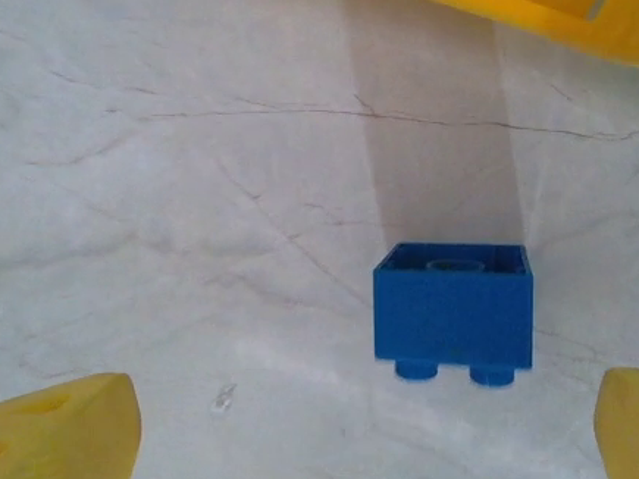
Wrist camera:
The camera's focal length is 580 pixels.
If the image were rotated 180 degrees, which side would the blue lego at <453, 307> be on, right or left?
left

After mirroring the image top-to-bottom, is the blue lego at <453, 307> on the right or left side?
right

